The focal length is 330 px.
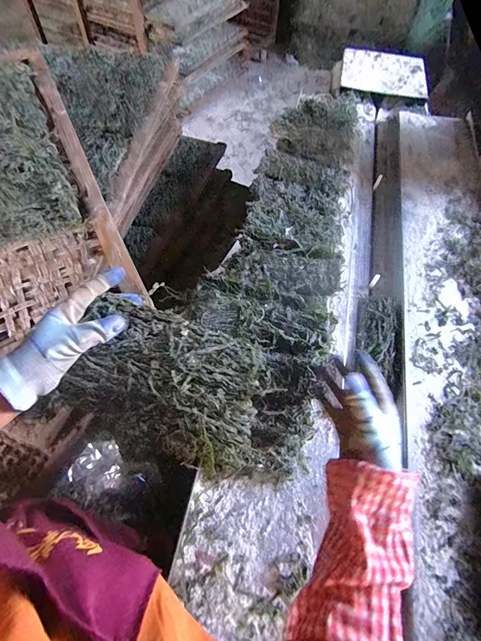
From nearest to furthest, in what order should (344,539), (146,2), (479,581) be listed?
(344,539) < (479,581) < (146,2)

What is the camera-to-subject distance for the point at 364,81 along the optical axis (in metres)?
1.234

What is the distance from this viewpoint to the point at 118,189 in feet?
2.388

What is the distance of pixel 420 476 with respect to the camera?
1.777 ft

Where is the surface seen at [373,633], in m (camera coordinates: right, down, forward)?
(0.119, 0.281, 0.299)

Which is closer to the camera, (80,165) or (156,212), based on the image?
(80,165)

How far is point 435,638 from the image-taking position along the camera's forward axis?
441 millimetres

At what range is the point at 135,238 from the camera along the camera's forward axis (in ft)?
2.943

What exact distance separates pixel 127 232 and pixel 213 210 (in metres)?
0.321

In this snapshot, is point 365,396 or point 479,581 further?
point 479,581

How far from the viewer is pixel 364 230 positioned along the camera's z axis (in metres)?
0.874

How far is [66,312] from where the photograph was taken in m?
0.361

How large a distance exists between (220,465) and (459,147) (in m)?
1.180

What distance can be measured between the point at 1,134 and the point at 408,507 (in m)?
0.906

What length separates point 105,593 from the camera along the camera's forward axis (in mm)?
252

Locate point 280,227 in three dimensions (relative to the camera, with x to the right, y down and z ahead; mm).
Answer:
(91, -213, 761)

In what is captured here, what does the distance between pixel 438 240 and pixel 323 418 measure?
55.6 cm

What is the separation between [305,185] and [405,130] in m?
0.501

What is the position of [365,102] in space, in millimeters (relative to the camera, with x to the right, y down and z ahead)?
(445, -777, 1187)

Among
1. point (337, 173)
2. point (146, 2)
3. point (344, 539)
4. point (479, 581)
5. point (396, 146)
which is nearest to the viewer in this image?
point (344, 539)

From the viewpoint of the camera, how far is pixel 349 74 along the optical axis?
124.5cm

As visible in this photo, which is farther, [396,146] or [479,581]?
[396,146]

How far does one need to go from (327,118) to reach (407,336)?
75.5 cm
